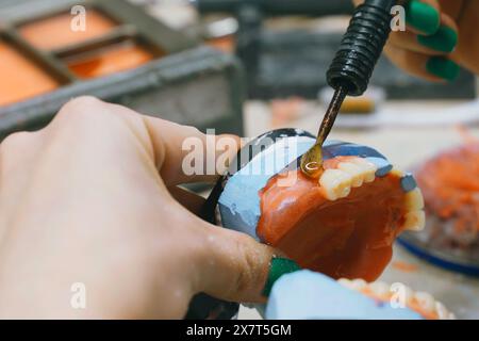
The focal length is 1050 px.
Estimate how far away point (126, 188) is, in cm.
28.3
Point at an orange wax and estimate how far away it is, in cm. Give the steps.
Location: (333, 225)
Edge pixels: (260, 217), (400, 231)
Span in the image = √((400 - 260)² + (231 - 217)²) = 141 px
Real span ≈ 4.5 cm
Distance = focal length × real span / span in the image = 1050 × 4.5 / 141 = 33.5 cm
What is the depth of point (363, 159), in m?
0.323
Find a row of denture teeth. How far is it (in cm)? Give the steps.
Location: (408, 294)
Edge pixels: (339, 279), (453, 314)
Span in the image = √((453 - 339)² + (314 - 279)²) = 119 px
Real span ≈ 3.5 cm
Distance = focal length × real span / span in the image = 1050 × 3.5 / 119 = 30.9 cm
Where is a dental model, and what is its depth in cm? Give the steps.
Location: (320, 206)
Edge pixels: (223, 180), (420, 227)
Span in the image = √((420 - 223)² + (227 - 180)²) = 203 px
Real span ≈ 6.3 cm
Distance = focal length × real span / span in the image = 1050 × 6.3 / 203 = 32.6 cm
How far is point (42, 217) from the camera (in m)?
0.277
